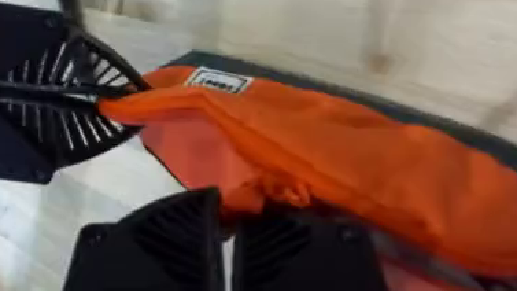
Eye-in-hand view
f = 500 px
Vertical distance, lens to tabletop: 27.1 centimeters
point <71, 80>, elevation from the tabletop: 10.1 centimeters
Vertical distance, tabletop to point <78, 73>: 9.7 centimeters
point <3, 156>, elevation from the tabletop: 13.0 centimeters
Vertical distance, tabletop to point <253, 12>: 0.0 centimeters
